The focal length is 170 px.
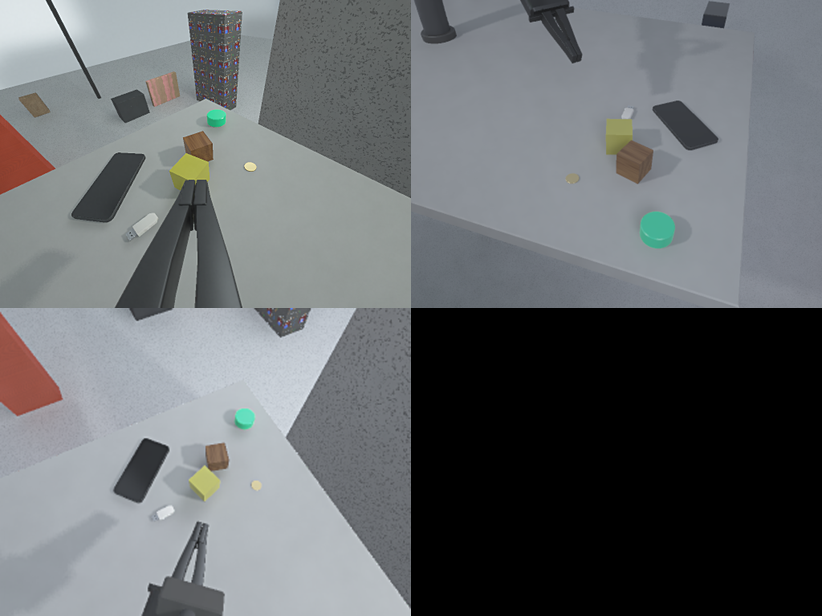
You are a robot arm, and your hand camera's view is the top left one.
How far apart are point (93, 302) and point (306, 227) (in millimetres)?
282

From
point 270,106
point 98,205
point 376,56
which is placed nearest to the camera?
point 98,205

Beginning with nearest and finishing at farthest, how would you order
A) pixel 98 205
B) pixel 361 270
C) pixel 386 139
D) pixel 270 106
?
pixel 361 270, pixel 98 205, pixel 386 139, pixel 270 106

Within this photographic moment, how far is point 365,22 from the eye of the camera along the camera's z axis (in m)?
0.43

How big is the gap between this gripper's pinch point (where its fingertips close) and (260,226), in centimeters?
15.5

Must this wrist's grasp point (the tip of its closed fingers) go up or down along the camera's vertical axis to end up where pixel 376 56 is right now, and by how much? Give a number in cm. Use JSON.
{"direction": "up", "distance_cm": 28.2}

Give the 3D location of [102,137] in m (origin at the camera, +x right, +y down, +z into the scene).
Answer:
(-1.115, -0.187, 1.872)

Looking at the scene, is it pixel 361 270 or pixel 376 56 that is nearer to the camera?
pixel 361 270

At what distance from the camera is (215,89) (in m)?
1.93

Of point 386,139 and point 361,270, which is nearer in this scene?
point 361,270

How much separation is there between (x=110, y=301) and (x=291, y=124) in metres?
0.77

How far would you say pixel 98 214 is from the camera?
26.8 centimetres

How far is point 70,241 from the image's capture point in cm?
24.9

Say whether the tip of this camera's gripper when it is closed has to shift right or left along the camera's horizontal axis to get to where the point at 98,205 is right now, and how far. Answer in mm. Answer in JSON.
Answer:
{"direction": "left", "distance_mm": 165}

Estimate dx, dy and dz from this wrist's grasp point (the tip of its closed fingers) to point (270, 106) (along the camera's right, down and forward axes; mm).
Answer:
(296, -241, 623)

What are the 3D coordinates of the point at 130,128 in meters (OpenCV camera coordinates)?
(-0.849, -0.295, 1.958)

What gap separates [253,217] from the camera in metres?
0.26

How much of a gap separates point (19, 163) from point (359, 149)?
6.047 ft

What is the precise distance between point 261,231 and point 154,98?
2.24 m

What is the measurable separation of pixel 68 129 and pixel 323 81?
2.45m

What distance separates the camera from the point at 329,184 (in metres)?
0.29

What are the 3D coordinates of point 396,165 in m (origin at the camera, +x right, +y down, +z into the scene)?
(0.583, 0.035, 0.528)

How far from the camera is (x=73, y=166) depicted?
1.177 feet

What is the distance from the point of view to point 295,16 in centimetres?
53.5

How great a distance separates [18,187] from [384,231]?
0.60 metres

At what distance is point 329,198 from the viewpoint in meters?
0.27

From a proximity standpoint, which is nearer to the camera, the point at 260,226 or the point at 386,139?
the point at 260,226
